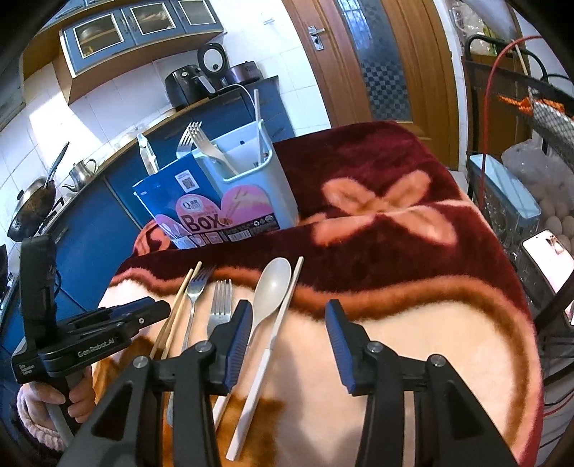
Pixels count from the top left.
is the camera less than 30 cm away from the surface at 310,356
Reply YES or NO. YES
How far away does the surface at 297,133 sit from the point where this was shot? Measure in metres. 1.465 m
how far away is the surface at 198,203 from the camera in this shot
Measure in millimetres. 217 mm
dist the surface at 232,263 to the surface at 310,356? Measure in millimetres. 134 mm
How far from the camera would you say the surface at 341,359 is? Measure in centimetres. 8.3 cm
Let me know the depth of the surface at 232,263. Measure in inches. 9.1 in
